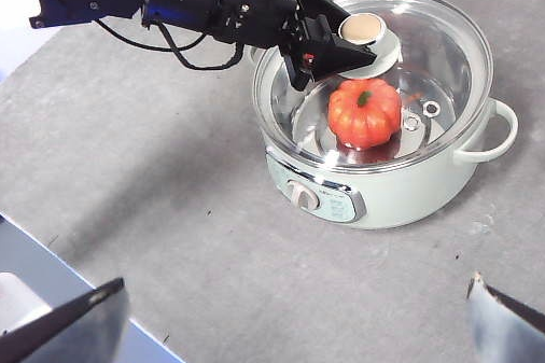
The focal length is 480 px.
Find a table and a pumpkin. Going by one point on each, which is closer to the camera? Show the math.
Table: at (268, 265), depth ≈ 55.5 cm
Pumpkin: at (364, 112), depth ≈ 50.1 cm
Comparison: 50.1 < 55.5
Answer: pumpkin
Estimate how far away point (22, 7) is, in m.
0.32
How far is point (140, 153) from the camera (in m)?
0.67
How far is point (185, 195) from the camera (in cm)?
62.3
